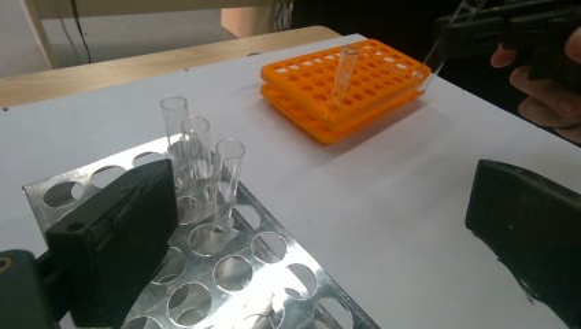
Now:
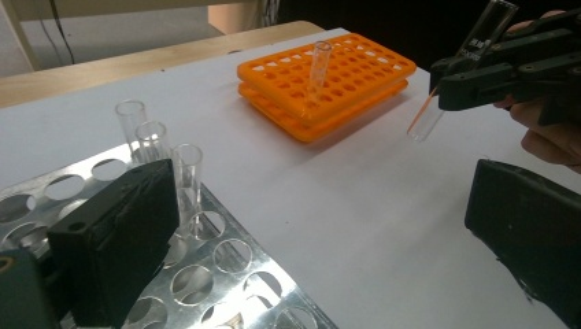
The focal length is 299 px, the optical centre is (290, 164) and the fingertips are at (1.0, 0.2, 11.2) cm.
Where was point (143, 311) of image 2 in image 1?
[182, 298]
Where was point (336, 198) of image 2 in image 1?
[356, 198]
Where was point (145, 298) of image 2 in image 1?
[190, 283]
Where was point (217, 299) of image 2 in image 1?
[256, 287]
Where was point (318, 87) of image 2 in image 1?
[340, 90]
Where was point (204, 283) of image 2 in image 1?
[243, 272]
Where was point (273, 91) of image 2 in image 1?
[296, 92]
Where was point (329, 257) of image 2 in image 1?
[351, 255]
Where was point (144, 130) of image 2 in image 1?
[189, 124]
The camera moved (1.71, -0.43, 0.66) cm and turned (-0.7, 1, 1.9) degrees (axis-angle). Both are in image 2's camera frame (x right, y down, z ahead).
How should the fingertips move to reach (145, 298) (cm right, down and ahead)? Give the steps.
In image 1: (190, 283)
Lens distortion: small
Corrected for the turn = (190, 283) rotated by (0.7, -1, -1.9) degrees = (189, 283)
Parallax in x = 189 − 145 = 44 px
Pixels from centre = 189 − 290 = -101 px
Depth = (focal length × move right − pixels from centre × move ahead) ÷ parallax = (299 × 1.71 − (-101) × 0.66) ÷ 44 = (511.29 − (-66.66)) ÷ 44 = 577.95 ÷ 44 = 13.1 cm
Right of the camera = (x − centre x) × depth ÷ focal length = (145 − 290) × 13.1 ÷ 299 = -6.4 cm
Down from the camera = (y − centre y) × depth ÷ focal length = (298 − 164) × 13.1 ÷ 299 = 5.9 cm
Offset = (right, down, depth) − fingertips = (-6.4, 5.9, 13.1) − (1.0, 0.2, 11.2) = (-7.4, 5.7, 1.9) cm
Between the fingers? no
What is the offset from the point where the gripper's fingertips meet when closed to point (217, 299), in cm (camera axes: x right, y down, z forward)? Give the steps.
In image 1: (256, 287)
Lens distortion: small
Corrected for the turn = (256, 287) rotated by (0.7, -1, -1.9) degrees = (255, 284)
Parallax in x = 255 − 217 = 38 px
Pixels from centre = 255 − 290 = -35 px
Depth = (focal length × move right − pixels from centre × move ahead) ÷ parallax = (299 × 1.71 − (-35) × 0.66) ÷ 38 = (511.29 − (-23.1)) ÷ 38 = 534.39 ÷ 38 = 14.1 cm
Right of the camera = (x − centre x) × depth ÷ focal length = (217 − 290) × 14.1 ÷ 299 = -3.4 cm
Down from the camera = (y − centre y) × depth ÷ focal length = (299 − 164) × 14.1 ÷ 299 = 6.4 cm
Offset = (right, down, depth) − fingertips = (-3.4, 6.4, 14.1) − (1.0, 0.2, 11.2) = (-4.4, 6.2, 2.9) cm
Between the fingers? no
